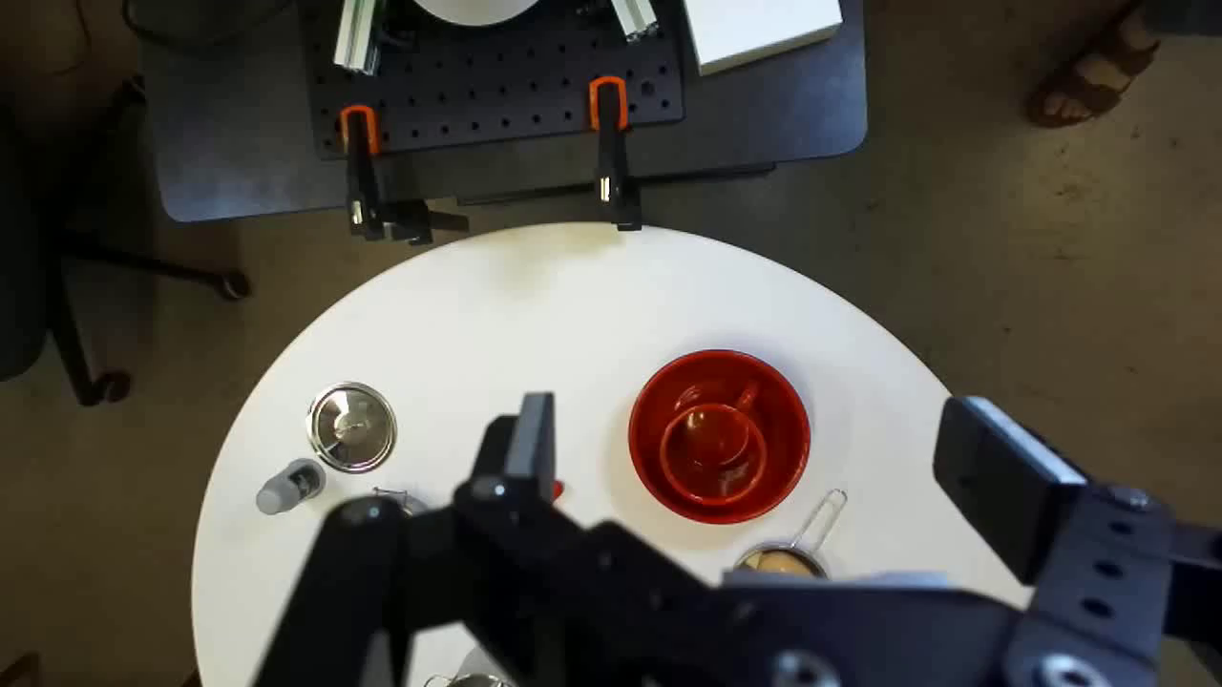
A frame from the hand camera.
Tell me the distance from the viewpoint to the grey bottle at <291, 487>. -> It's roughly 71.7 cm from the lens.
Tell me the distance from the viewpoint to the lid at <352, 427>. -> It's roughly 74.8 cm from the lens.
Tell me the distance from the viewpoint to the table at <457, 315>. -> It's roughly 71.4 cm from the lens.
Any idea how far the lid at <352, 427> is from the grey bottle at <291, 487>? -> Looks like 8.2 cm.
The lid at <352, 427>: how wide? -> It measures about 9.6 cm.
